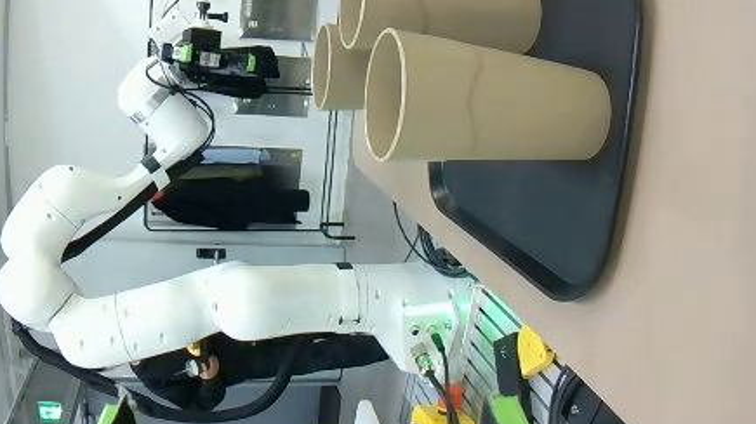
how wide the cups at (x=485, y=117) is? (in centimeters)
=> 7.3cm
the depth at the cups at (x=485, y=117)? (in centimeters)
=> 37.4cm
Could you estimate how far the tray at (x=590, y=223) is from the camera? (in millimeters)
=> 417mm
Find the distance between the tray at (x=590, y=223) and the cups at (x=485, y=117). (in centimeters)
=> 11.9cm
